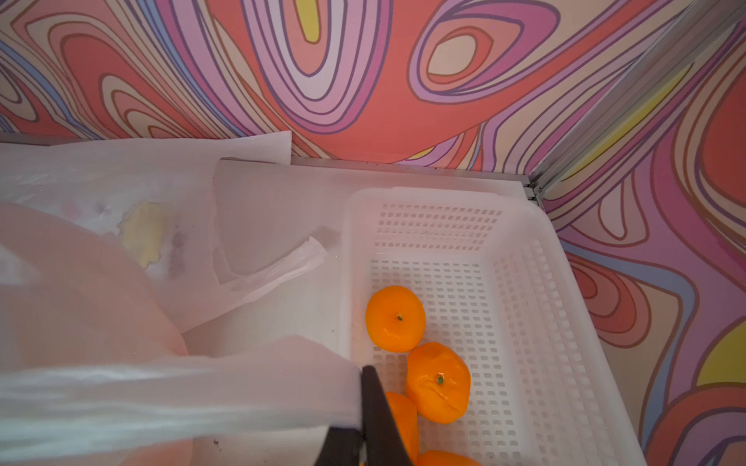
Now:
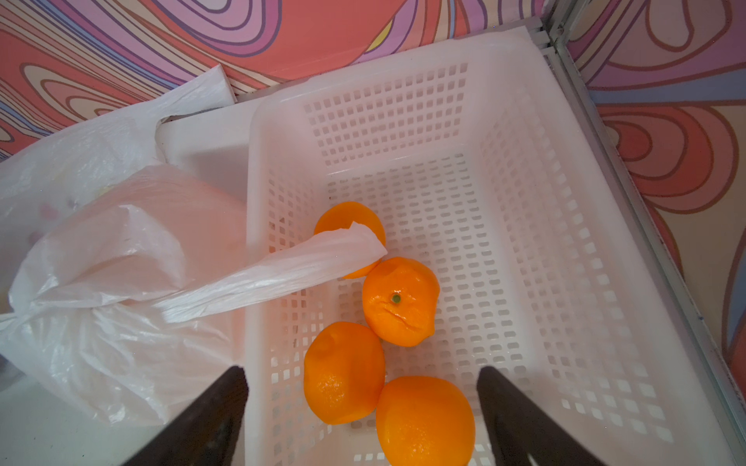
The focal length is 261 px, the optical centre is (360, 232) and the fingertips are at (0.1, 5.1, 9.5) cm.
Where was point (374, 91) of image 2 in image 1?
[436, 209]
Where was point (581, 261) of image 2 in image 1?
[573, 376]
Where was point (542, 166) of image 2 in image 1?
[547, 299]
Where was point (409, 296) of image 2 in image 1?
[451, 380]
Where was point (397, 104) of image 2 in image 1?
[447, 220]
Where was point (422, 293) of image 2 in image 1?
[461, 379]
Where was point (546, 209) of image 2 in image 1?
[548, 330]
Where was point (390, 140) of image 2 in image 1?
[430, 241]
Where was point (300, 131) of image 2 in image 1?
[372, 220]
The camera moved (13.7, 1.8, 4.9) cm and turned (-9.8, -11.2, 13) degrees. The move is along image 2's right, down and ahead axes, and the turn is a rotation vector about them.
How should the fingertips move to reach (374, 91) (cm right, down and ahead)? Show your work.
Match in image 1: (436, 209)
Lens distortion: small
Corrected for the turn = (436, 209) rotated by (9.8, 11.2, -13) degrees = (486, 134)
Parallax in x = 486 - 374 = 112 px
Pixels from centre = 486 - 360 = 126 px
Depth = (focal length * move right - pixels from centre * move ahead) / parallax = (261 * 13.7 - 126 * 4.9) / 112 = (3575.7 - 617.4) / 112 = 2958.3 / 112 = 26.4 cm
Right of the camera: about 1.4 cm
Down from the camera: about -13.4 cm
Offset = (right, down, depth) - fingertips = (1.4, -13.4, 26.4) - (0.1, 5.1, 9.5) = (1.3, -18.5, 16.9) cm
Would the fingertips close on that exact spot? no
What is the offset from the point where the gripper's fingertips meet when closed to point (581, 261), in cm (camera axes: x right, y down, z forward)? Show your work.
Match in image 1: (573, 376)
Lens distortion: small
Corrected for the turn = (573, 376) rotated by (9.8, 11.2, -13) degrees = (683, 283)
Parallax in x = 683 - 581 = 102 px
Pixels from centre = 683 - 360 = 323 px
Depth = (focal length * move right - pixels from centre * move ahead) / parallax = (261 * 13.7 - 323 * 4.9) / 102 = (3575.7 - 1582.7) / 102 = 1993 / 102 = 19.5 cm
Right of the camera: about 16.6 cm
Down from the camera: about 2.0 cm
Offset = (right, down, depth) - fingertips = (16.6, 2.0, 19.5) - (0.1, 5.1, 9.5) = (16.5, -3.1, 10.0) cm
Would the fingertips close on that exact spot? no
